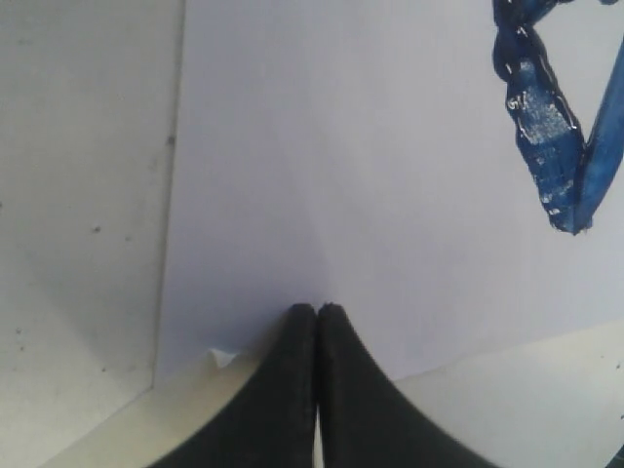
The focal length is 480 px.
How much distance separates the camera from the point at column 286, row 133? 11.4 centimeters
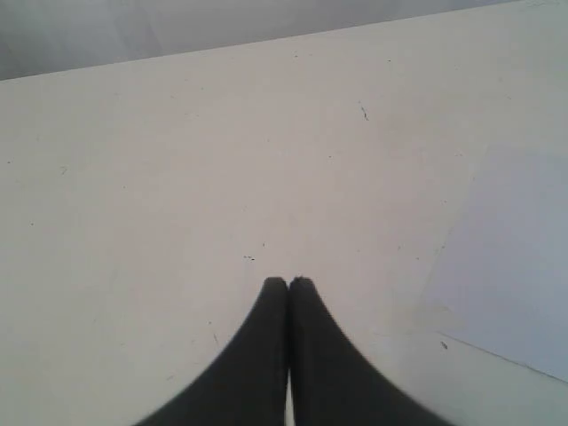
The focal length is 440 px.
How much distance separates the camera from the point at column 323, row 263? 32.3 centimeters
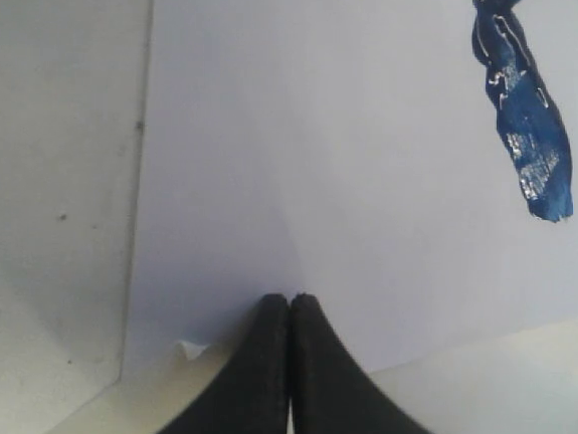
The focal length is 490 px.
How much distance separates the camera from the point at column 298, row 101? 11.8 centimeters
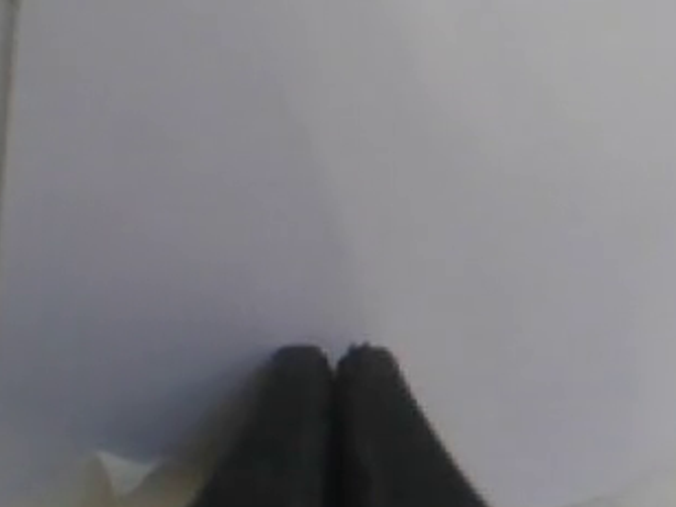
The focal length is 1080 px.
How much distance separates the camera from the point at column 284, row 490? 8.8 centimeters
